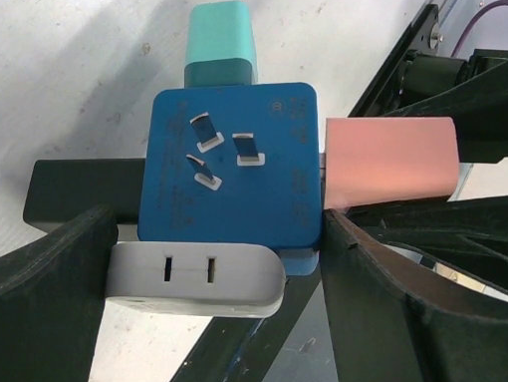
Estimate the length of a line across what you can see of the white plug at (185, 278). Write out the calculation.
True size ≈ 5.2 cm
Edge pixels: (107, 275), (284, 282)
Apparent size = sqrt((284 - 107)^2 + (282 - 275)^2) = 177 px
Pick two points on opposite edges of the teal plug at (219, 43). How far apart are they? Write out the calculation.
True size ≈ 2.7 cm
Edge pixels: (186, 45), (254, 41)
Apparent size = sqrt((254 - 186)^2 + (45 - 41)^2) = 68 px
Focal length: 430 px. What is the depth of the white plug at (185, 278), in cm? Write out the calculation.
Depth = focal length * true size / apparent size = 430 * 5.2 / 177 = 12.6 cm
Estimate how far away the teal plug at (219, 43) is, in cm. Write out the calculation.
Depth = focal length * true size / apparent size = 430 * 2.7 / 68 = 17.1 cm
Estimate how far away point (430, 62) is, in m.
0.435
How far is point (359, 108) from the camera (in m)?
0.420
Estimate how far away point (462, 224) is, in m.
0.136
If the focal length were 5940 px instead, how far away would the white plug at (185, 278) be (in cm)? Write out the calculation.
Depth = focal length * true size / apparent size = 5940 * 5.2 / 177 = 174.5 cm
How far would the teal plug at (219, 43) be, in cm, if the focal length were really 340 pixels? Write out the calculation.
Depth = focal length * true size / apparent size = 340 * 2.7 / 68 = 13.5 cm
